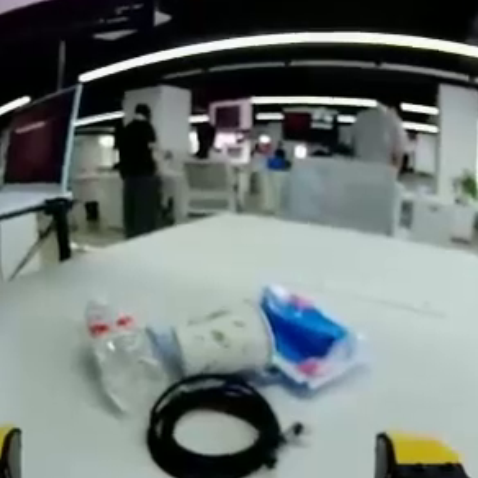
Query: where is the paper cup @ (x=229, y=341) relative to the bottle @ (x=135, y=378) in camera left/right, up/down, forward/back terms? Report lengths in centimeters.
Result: 8.6 right; 3.6 up; 0.2 back
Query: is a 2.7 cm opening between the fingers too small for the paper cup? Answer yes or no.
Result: Yes
